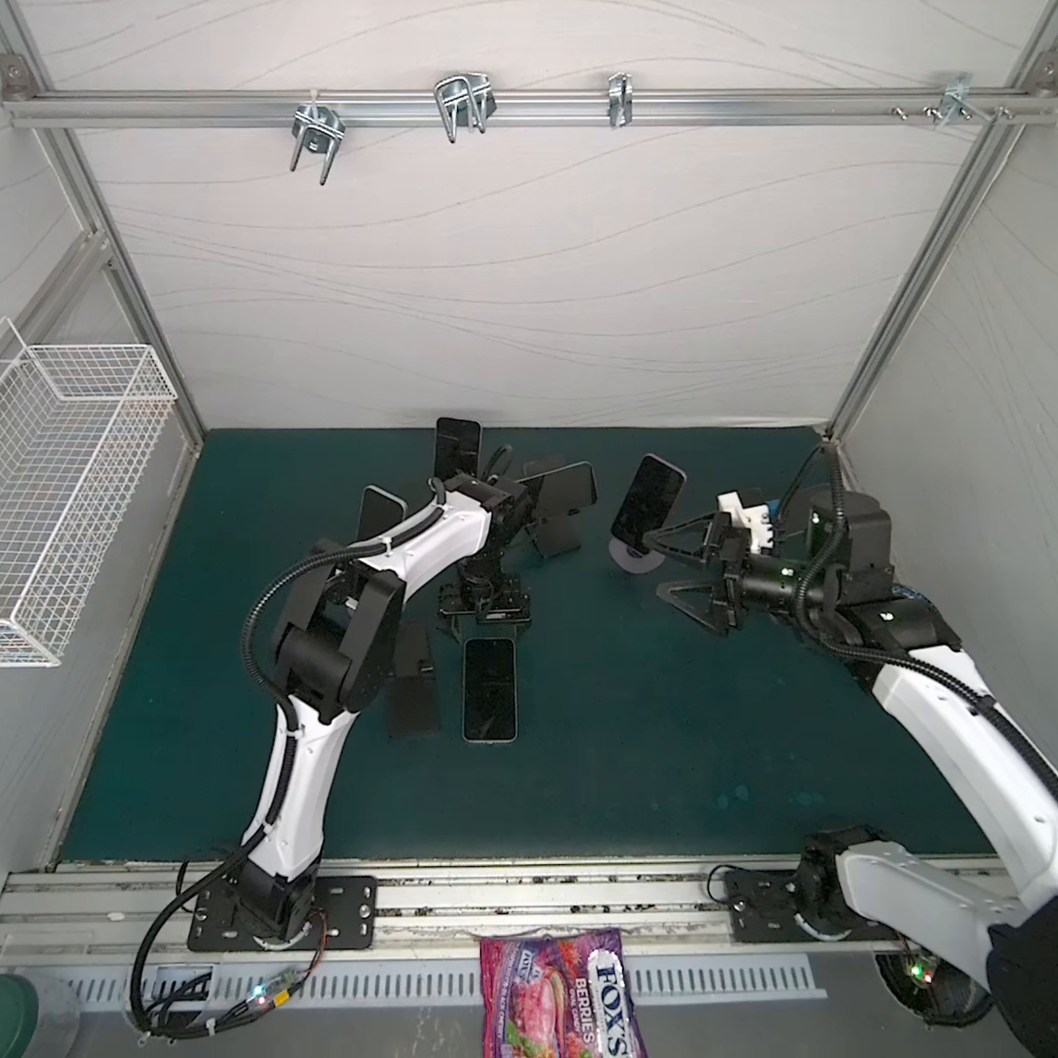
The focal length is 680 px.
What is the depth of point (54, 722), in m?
0.859
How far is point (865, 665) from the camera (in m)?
0.567
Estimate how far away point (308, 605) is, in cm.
58.0
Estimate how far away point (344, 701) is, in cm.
56.4
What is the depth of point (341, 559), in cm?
58.2
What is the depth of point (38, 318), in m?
0.809
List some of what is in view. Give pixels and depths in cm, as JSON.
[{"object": "right tilted black phone", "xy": [655, 477], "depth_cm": 97.6}, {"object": "front phone black landscape", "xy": [494, 699], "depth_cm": 90.0}, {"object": "centre landscape black phone", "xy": [527, 499], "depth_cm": 87.1}]
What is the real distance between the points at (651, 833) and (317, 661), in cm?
50.1
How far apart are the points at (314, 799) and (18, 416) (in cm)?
53.7
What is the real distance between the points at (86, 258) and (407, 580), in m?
0.681
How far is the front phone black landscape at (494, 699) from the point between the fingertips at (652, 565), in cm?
30.3
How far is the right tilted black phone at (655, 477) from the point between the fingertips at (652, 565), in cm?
25.9
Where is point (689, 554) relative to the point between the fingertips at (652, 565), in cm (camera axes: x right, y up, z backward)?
1.7, 2.0, 8.3
